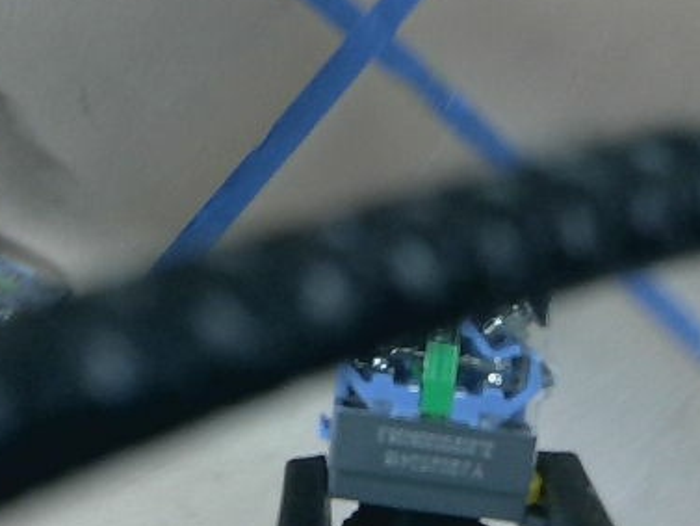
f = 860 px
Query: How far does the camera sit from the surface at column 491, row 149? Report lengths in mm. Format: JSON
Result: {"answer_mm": 271}
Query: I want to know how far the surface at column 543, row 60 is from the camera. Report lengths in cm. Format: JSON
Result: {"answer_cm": 26.7}
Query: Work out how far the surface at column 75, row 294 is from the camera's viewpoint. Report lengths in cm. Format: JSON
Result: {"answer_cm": 26.2}
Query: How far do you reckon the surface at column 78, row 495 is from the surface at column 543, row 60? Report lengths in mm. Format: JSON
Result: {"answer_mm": 200}
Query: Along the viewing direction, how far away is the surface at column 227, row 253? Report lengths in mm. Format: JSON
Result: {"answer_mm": 268}
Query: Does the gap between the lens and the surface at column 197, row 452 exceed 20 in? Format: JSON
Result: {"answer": false}
